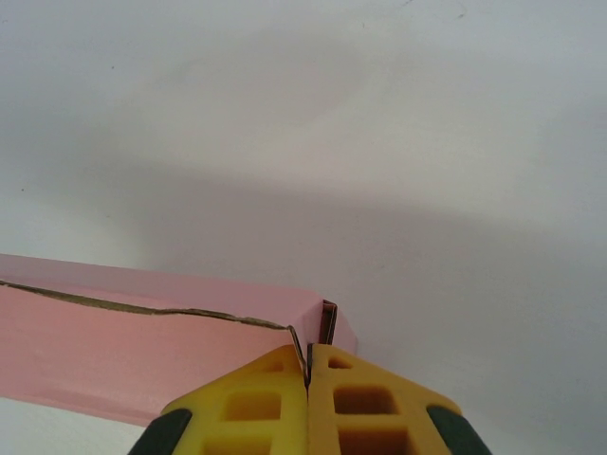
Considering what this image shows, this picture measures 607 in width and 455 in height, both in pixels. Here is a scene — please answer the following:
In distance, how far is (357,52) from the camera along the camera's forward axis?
27.1 cm

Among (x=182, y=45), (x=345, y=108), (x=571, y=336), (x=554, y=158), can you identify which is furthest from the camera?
(x=182, y=45)

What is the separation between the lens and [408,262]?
207 mm

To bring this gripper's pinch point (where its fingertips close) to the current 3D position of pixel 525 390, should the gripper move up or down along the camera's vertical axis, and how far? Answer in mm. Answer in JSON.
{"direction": "down", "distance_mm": 41}

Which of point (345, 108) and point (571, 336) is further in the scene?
point (345, 108)

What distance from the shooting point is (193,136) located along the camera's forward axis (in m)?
0.276

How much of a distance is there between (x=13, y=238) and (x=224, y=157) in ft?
0.570

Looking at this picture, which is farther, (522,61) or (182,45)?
(182,45)

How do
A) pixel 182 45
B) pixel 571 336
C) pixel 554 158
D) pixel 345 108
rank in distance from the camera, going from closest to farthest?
pixel 571 336, pixel 554 158, pixel 345 108, pixel 182 45

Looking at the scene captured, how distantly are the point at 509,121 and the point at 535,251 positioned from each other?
3.28 inches

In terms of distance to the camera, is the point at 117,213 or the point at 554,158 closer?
the point at 554,158

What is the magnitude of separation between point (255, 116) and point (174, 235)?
10.3cm

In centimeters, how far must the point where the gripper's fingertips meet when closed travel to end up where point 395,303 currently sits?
11.7

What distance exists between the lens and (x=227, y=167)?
0.259m

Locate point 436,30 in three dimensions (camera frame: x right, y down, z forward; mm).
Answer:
(94, -140, 263)

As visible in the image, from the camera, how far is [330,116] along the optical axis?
25.5 cm

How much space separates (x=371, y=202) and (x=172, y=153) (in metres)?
0.153

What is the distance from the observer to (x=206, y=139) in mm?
272

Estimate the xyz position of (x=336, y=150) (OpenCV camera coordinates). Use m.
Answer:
(0.021, -0.051, 0.244)

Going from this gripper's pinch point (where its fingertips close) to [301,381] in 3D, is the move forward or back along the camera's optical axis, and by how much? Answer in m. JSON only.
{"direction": "back", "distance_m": 0.020}

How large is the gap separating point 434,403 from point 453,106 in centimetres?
21.6

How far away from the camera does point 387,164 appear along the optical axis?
0.232 m

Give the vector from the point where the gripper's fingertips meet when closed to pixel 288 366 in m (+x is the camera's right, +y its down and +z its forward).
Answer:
(-0.005, -0.005, -0.013)

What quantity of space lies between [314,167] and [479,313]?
130 millimetres

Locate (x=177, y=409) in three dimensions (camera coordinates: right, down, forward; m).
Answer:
(-0.022, 0.032, 0.064)

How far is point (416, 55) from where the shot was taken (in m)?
0.258

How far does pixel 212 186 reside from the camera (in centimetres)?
25.5
